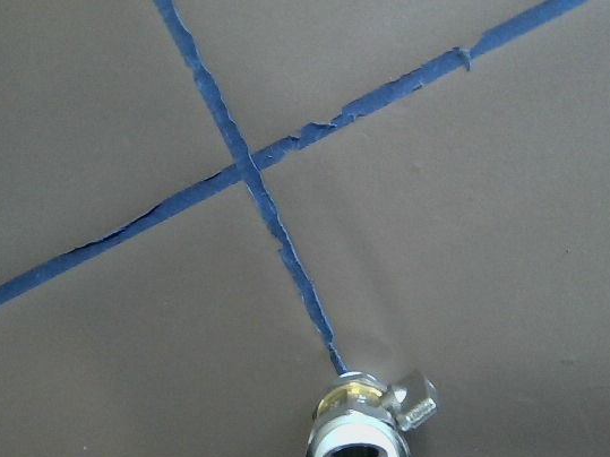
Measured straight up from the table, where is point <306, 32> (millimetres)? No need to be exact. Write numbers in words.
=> zero millimetres
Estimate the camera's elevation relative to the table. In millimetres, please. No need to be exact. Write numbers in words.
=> two hundred seventy-nine millimetres
